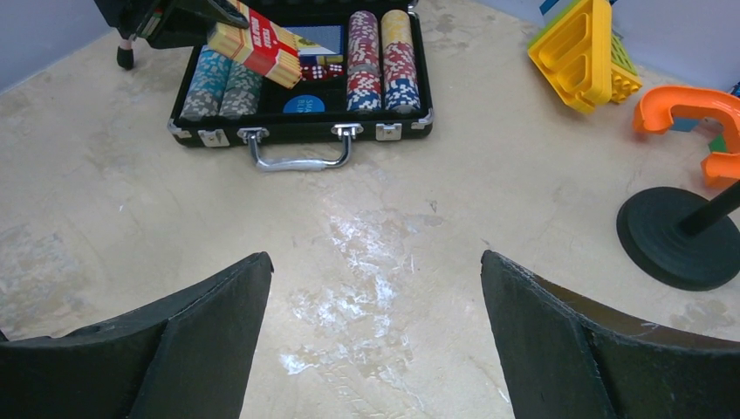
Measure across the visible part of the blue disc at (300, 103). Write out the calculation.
Actual span ≈ 4.6 cm
Edges: (285, 104), (323, 103)
Apparent span = √((323 - 285)² + (104 - 103)²) = 38 px
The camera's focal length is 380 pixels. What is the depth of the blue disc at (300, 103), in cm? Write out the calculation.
Distance from the camera = focal length · actual span / apparent span = 380 · 4.6 / 38 = 46.0 cm
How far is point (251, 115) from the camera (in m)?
0.41
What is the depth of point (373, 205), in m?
0.40
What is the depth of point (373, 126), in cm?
41.7
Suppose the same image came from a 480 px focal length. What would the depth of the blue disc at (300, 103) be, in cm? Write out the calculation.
Distance from the camera = focal length · actual span / apparent span = 480 · 4.6 / 38 = 58.1 cm
